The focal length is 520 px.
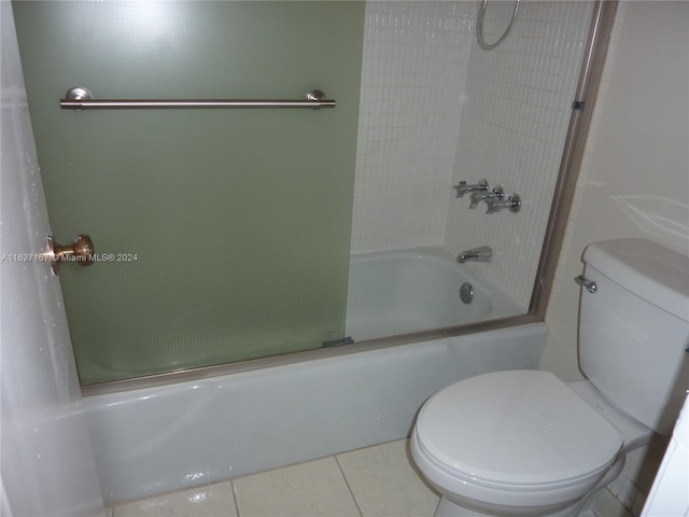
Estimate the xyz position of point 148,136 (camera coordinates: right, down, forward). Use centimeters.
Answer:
(-52, -32, 138)

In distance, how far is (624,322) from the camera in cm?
131

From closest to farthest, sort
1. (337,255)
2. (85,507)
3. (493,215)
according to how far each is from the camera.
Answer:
(85,507) < (337,255) < (493,215)

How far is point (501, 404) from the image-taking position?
132 centimetres

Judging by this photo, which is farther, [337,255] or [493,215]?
[493,215]

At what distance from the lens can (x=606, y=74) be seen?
4.96ft

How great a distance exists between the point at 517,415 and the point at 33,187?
45.1 inches

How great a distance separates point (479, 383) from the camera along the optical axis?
1.40 metres

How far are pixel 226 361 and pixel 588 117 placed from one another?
1323 mm

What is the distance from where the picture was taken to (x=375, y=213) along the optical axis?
2232 millimetres

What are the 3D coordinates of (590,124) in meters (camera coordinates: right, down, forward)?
(0.75, -0.41, 1.58)

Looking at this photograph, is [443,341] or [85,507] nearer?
[85,507]

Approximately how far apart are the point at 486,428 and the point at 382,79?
1.39 meters

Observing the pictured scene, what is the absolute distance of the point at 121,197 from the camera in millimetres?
1404

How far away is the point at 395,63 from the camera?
2.05 m

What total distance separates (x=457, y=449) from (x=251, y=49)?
3.77 ft

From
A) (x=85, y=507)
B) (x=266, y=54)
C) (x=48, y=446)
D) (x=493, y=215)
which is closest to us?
(x=48, y=446)

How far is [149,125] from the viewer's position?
1370 millimetres

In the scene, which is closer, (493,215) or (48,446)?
(48,446)

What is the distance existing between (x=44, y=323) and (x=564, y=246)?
4.98ft

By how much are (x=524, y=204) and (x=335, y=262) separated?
719 mm

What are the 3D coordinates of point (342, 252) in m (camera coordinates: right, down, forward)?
(-0.01, -0.02, 1.73)

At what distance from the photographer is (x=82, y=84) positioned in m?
1.27
